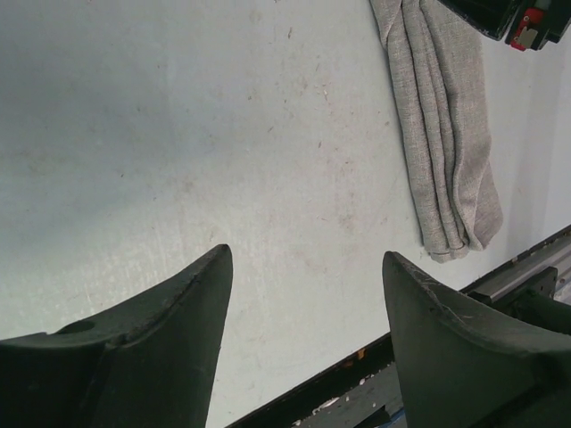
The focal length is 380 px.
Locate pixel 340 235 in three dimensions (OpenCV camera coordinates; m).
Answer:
(0.037, 0.015, 0.254)

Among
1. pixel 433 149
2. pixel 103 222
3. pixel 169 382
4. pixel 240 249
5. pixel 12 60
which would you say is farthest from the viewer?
pixel 433 149

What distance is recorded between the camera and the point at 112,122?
16.5 cm

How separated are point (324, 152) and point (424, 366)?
159mm

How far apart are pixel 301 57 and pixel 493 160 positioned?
0.241 meters

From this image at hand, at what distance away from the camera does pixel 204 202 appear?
19.5 centimetres

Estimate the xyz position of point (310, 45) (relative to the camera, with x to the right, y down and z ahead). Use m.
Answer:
(0.014, -0.094, 0.213)

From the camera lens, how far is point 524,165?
394 millimetres

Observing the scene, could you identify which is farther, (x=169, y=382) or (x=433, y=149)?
(x=433, y=149)

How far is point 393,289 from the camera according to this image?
12.7 cm

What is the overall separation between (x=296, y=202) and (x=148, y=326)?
0.156m

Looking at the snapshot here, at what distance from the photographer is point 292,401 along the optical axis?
261 millimetres

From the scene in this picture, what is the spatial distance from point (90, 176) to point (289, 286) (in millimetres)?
127

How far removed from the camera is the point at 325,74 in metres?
0.222

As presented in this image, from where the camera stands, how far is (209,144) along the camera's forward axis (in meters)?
0.191

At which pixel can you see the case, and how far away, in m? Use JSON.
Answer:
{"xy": [449, 152], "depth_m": 0.272}

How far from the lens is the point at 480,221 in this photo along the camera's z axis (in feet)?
1.044

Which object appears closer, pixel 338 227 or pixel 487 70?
pixel 338 227
